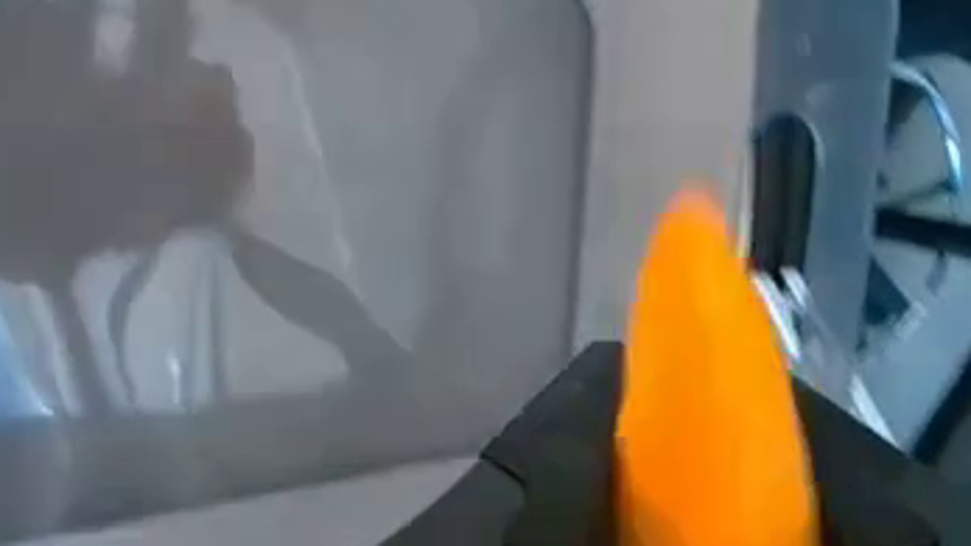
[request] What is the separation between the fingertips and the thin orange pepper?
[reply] 3.7 centimetres
